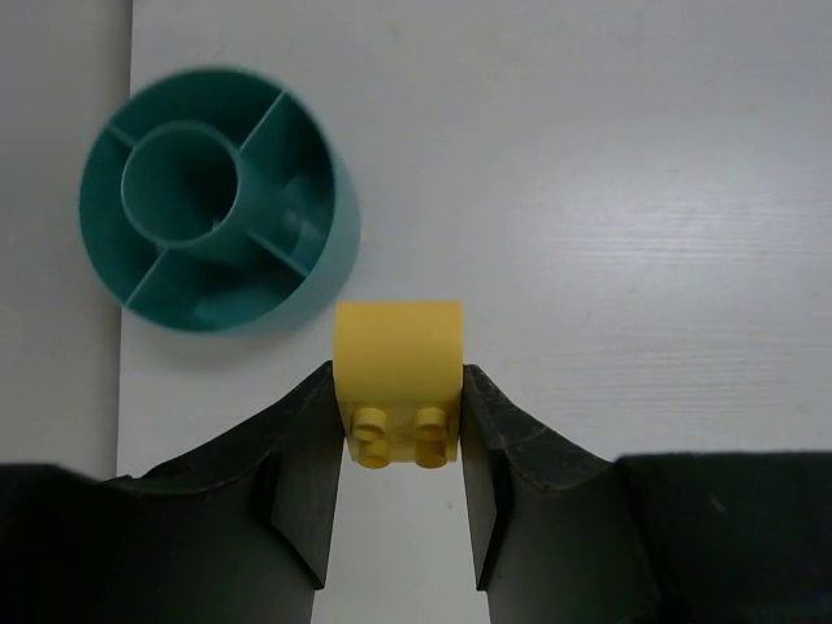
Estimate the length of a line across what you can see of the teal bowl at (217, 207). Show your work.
Actual size ≈ 16.0 cm
Opposite edges: (212, 67), (225, 330)
Size in pixels = √((225 - 212)² + (330 - 67)²) = 263 px
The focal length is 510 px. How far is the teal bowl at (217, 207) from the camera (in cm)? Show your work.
Distance = focal length · actual size / size in pixels = 510 · 16.0 / 263 = 31.0 cm
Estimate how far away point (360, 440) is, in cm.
13.7
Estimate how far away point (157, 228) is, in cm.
27.3
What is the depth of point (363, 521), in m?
0.35
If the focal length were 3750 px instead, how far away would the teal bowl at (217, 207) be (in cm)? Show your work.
Distance = focal length · actual size / size in pixels = 3750 · 16.0 / 263 = 228.1 cm
